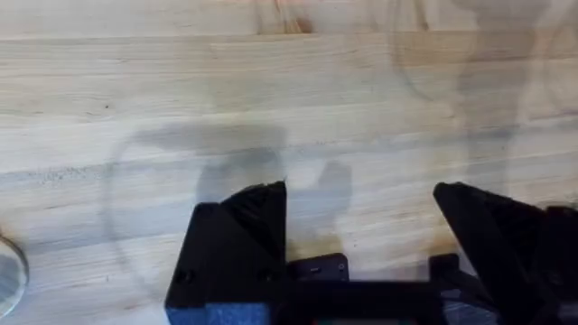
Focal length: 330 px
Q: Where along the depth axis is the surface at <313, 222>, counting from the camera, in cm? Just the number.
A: 43.1
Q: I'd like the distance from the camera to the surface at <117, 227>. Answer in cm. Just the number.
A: 37.7
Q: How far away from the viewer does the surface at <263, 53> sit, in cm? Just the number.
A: 40.2
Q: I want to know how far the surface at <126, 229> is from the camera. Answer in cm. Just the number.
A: 38.0
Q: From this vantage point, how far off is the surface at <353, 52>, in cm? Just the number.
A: 42.9
